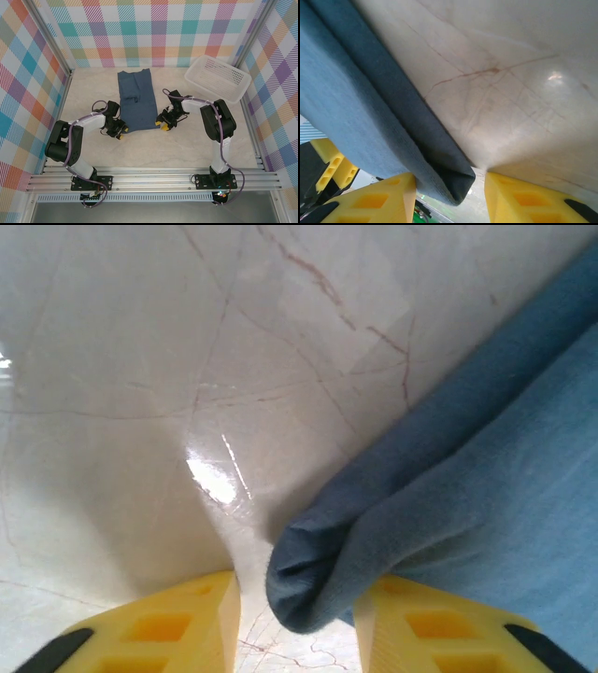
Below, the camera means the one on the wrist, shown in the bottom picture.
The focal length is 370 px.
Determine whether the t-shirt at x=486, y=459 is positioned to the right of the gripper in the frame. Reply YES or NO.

YES

